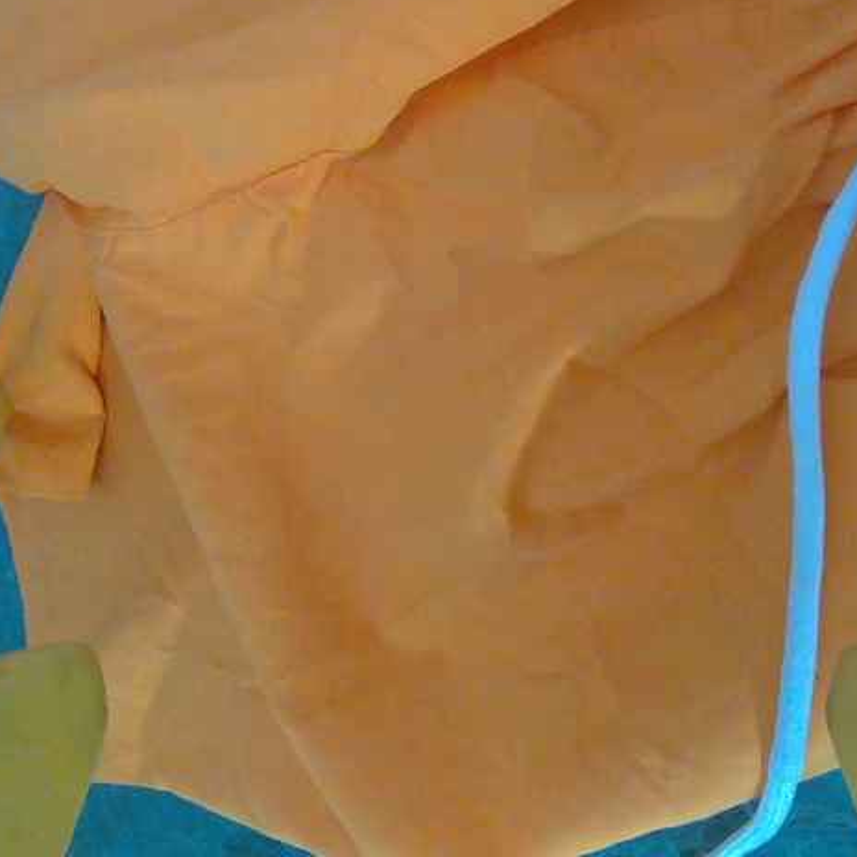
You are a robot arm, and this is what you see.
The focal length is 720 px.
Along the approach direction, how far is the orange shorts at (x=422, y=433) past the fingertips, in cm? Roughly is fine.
Around 10 cm
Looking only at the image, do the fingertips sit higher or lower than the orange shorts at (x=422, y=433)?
Lower
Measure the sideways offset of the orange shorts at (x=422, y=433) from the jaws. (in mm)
12 mm left
